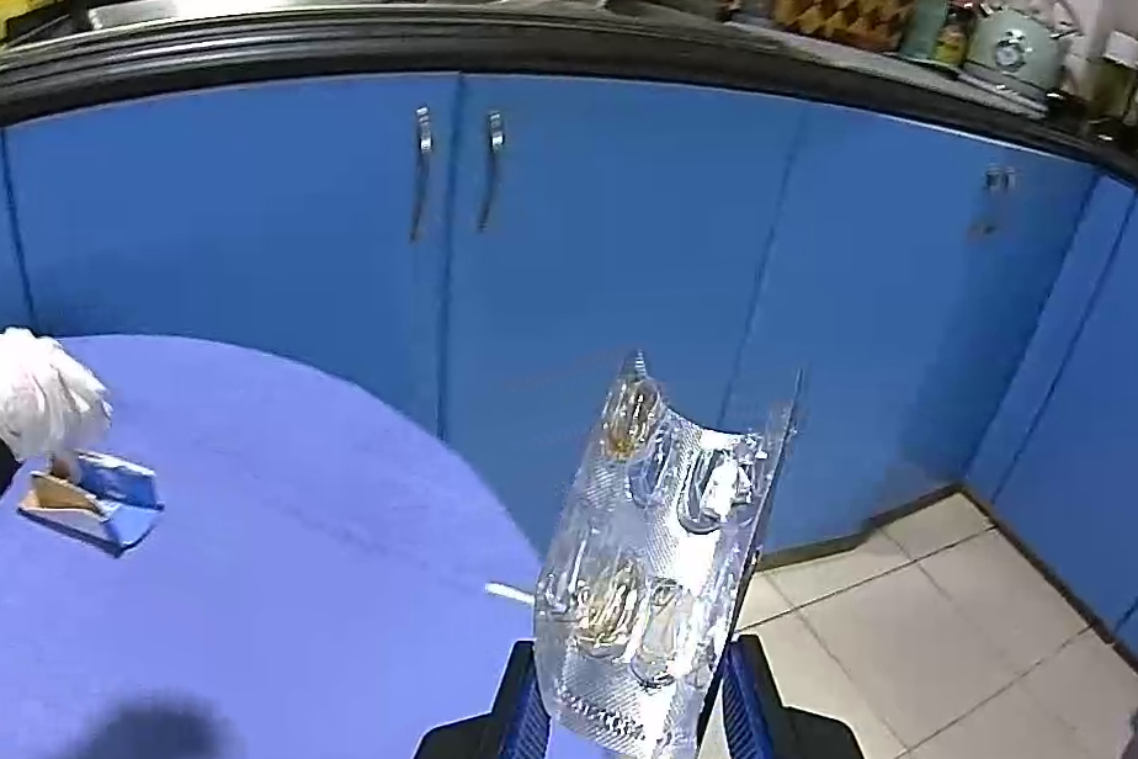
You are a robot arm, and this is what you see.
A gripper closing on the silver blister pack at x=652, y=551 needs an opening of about 3.5 centimetres.
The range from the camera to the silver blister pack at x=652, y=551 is 13.4 centimetres.
